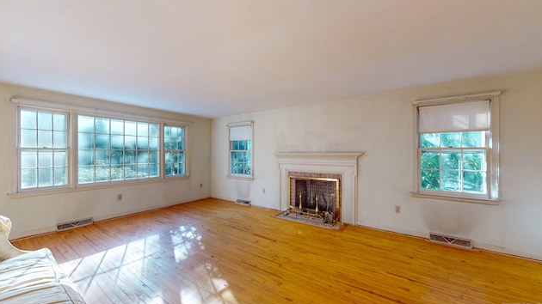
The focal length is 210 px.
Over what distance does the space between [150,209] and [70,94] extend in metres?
2.75

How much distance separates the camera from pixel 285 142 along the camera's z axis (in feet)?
16.4

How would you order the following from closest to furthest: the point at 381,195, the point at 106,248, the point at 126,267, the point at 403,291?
the point at 403,291 < the point at 126,267 < the point at 106,248 < the point at 381,195

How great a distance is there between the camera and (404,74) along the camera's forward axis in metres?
2.85

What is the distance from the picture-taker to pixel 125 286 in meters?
2.20

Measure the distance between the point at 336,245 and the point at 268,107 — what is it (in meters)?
3.18

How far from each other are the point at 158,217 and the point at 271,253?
2819 millimetres

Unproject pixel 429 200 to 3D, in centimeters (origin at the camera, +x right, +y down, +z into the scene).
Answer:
(251, 77, 338)

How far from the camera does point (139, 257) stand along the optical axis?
2.80 metres

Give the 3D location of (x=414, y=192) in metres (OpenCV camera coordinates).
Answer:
(2.33, 0.66, 3.48)

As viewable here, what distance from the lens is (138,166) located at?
194 inches

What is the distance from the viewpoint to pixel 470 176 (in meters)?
3.16

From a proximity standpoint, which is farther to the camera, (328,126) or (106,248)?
(328,126)

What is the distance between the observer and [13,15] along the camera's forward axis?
163 centimetres

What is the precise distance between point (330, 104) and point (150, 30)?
3354mm

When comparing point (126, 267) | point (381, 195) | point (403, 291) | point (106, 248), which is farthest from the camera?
point (381, 195)

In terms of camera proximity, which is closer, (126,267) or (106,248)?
(126,267)

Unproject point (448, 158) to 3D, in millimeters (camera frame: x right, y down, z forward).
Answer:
(2761, 98, 3321)

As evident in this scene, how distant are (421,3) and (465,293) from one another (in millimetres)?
2619

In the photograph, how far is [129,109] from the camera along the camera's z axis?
4.66 meters

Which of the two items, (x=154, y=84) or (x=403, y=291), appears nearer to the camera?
(x=403, y=291)

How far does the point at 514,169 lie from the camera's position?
112 inches

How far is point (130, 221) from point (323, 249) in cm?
367
